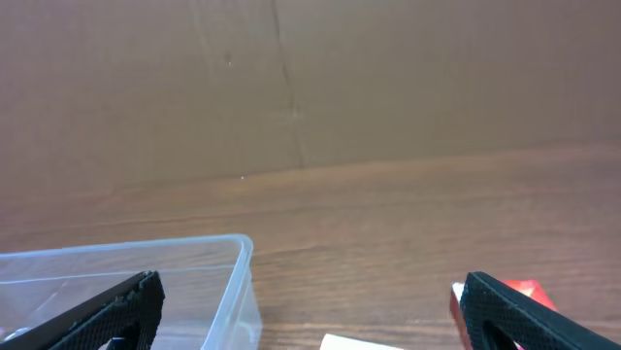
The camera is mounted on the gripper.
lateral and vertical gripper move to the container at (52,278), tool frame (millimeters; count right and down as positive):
-269, 165
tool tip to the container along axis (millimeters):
178
